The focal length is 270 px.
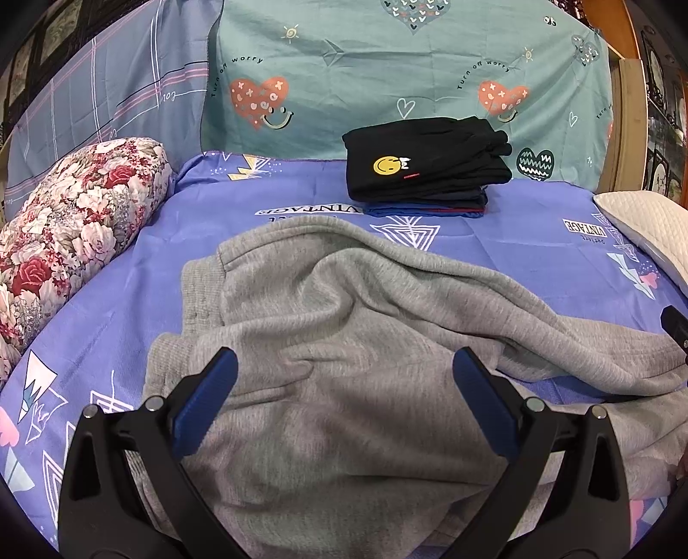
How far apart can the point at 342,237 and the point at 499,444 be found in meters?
0.180

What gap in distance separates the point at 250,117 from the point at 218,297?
1.757 ft

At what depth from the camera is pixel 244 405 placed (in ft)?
0.479

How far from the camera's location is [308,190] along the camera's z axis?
1.532 ft

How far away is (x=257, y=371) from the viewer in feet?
0.485

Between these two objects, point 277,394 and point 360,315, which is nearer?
point 277,394

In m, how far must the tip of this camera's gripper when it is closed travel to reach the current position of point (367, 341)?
0.060

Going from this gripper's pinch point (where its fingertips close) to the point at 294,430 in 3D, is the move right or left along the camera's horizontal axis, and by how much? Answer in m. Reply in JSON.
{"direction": "left", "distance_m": 0.029}

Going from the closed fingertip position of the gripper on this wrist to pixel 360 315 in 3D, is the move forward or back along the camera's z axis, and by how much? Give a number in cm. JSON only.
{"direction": "forward", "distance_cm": 7.7}

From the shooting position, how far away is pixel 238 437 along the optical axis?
132 millimetres

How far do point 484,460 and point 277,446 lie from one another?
11.6cm

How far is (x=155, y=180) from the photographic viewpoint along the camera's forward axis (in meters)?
0.434

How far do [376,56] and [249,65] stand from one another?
0.283 m

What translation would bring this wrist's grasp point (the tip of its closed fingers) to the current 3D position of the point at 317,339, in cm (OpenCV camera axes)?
(-1.9, 1.3, 5.6)

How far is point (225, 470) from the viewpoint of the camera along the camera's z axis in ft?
0.376

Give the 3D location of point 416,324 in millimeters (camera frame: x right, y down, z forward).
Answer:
(57, 40, 200)

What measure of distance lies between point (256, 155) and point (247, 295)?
53.3cm

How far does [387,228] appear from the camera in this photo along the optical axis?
37.3cm

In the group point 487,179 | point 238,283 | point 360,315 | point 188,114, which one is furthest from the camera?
point 188,114

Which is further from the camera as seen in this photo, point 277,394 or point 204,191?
point 204,191

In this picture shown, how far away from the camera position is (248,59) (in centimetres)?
42.0

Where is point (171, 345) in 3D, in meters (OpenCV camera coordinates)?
(-0.105, 0.044, 0.133)

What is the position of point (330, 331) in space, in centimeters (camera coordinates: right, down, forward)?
(-1.0, 4.2, 19.2)

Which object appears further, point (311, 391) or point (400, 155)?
point (400, 155)

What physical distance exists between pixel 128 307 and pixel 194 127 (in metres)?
0.432

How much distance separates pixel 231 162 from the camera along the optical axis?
0.535 metres

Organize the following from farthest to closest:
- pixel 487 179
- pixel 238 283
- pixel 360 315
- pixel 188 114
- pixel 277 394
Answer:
1. pixel 188 114
2. pixel 487 179
3. pixel 360 315
4. pixel 238 283
5. pixel 277 394
